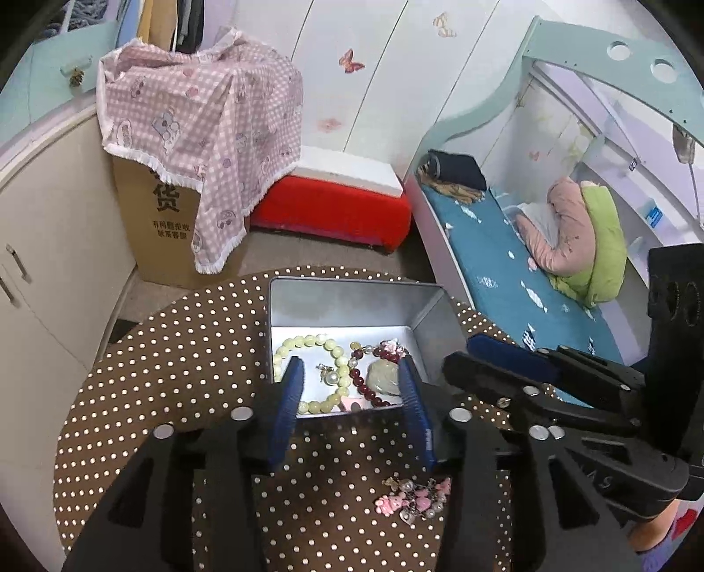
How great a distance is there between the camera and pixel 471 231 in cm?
109.1

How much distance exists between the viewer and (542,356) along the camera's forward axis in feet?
0.415

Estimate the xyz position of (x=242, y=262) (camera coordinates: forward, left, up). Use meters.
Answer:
(1.171, 0.506, 0.145)

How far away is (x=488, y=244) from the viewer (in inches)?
42.37

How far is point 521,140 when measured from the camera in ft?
3.995

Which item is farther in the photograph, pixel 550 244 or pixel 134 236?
pixel 550 244

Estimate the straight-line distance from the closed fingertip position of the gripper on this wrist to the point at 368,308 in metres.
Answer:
0.101

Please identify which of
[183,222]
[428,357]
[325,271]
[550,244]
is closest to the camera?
[428,357]

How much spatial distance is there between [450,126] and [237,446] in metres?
1.573

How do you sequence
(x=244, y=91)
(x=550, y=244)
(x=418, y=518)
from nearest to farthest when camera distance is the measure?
(x=418, y=518) < (x=244, y=91) < (x=550, y=244)

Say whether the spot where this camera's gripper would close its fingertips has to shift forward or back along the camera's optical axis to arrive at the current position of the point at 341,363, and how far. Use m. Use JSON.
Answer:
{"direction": "forward", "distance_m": 0.090}

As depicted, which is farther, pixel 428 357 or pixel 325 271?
pixel 325 271

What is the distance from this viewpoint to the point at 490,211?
4.325 ft

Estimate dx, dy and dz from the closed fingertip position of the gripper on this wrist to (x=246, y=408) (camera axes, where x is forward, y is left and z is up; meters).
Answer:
(-0.053, 0.034, -0.002)

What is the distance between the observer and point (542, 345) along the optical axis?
2.564ft

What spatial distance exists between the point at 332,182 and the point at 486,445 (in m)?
1.213

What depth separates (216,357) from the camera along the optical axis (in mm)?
196

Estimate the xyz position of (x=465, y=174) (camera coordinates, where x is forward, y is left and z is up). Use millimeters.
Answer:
(1186, -564, 602)

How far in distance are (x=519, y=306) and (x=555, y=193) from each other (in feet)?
2.662

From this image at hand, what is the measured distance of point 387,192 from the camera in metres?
1.204

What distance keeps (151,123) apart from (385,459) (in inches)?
33.09

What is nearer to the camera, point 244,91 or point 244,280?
point 244,280

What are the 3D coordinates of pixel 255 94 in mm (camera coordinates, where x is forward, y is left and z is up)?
(570, 271, 558)

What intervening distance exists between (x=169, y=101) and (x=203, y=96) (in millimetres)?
106

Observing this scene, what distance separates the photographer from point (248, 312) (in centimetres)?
23.1

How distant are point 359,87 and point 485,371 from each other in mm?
1397

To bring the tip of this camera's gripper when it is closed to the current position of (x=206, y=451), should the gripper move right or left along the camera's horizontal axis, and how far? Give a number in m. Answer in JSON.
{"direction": "left", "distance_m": 0.041}
